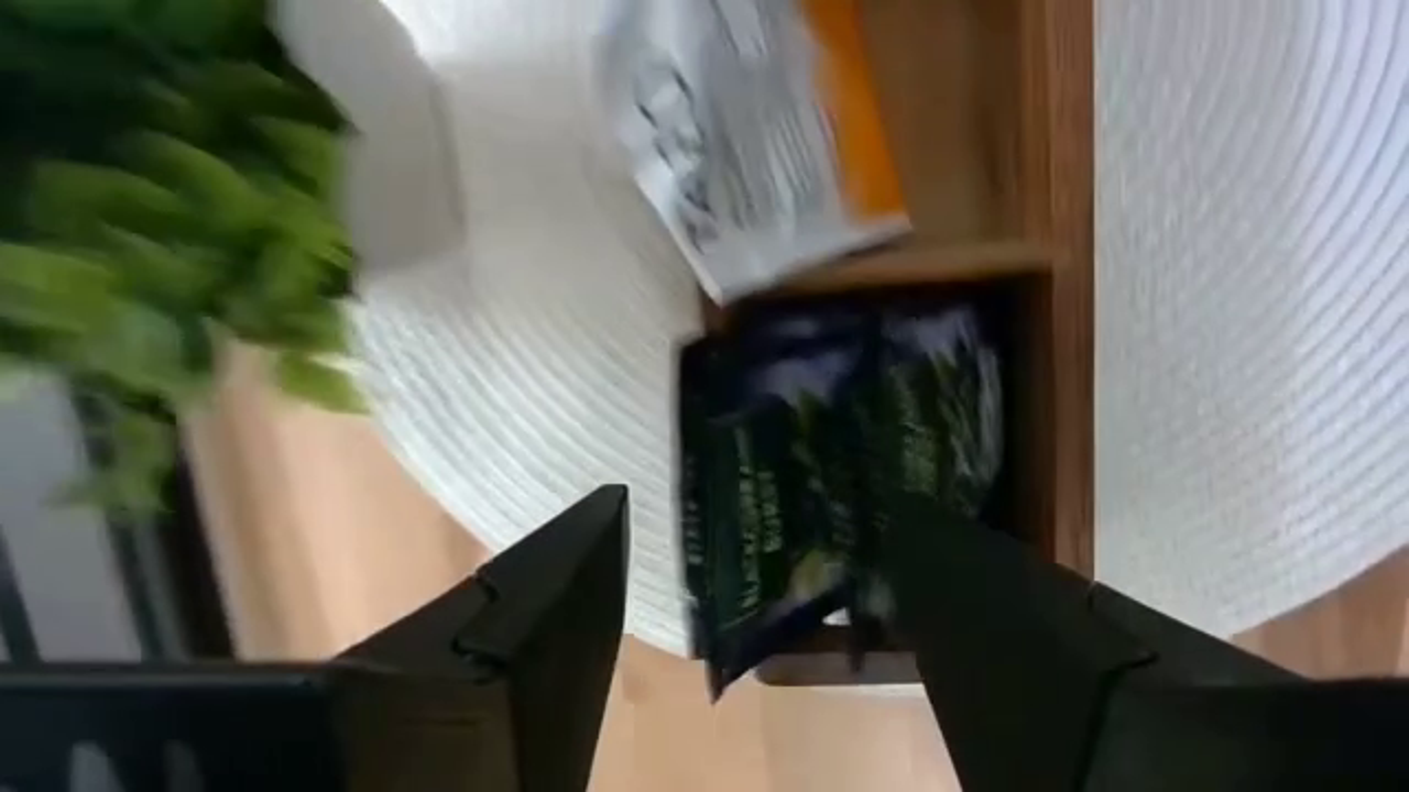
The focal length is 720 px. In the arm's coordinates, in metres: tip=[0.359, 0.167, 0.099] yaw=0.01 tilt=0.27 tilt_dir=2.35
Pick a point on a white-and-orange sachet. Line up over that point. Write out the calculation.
White-and-orange sachet: pixel (749, 122)
Where the gripper would land: (791, 478)
Error right in the picture ≈ -0.009 m
Error up in the picture ≈ 0.068 m
Picture right, in the arm's axes = (cos(yaw), sin(yaw)) = (cos(0.01), sin(0.01)) = (1.000, 0.010)
Picture up, in the arm's axes = (-sin(yaw), cos(yaw)) = (-0.010, 1.000)
Move = error right * picture right + error up * picture up = -0.009 * (1.000, 0.010) + 0.068 * (-0.010, 1.000) = (-0.010, 0.068) m
Target = tip + move = (0.359, 0.167) + (-0.010, 0.068) = (0.349, 0.235) m
Distance to move = sqrt((-0.010)^2 + 0.068^2) = 0.069 m
Lined up already (within 0.02 m)? 0.069 >= 0.02, so no
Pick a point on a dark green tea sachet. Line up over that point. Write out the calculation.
Dark green tea sachet: pixel (835, 474)
Where the gripper would land: (791, 478)
Error right in the picture ≈ 0.008 m
Error up in the picture ≈ 0.000 m
Picture right, in the arm's axes = (cos(yaw), sin(yaw)) = (cos(0.01), sin(0.01)) = (1.000, 0.010)
Picture up, in the arm's axes = (-sin(yaw), cos(yaw)) = (-0.010, 1.000)
Move = error right * picture right + error up * picture up = 0.008 * (1.000, 0.010) + 0.000 * (-0.010, 1.000) = (0.008, 0.000) m
Target = tip + move = (0.359, 0.167) + (0.008, 0.000) = (0.367, 0.167) m
Distance to move = sqrt(0.008^2 + 0.000^2) = 0.008 m
Lined up already (within 0.02 m)? 0.008 < 0.02, so yes
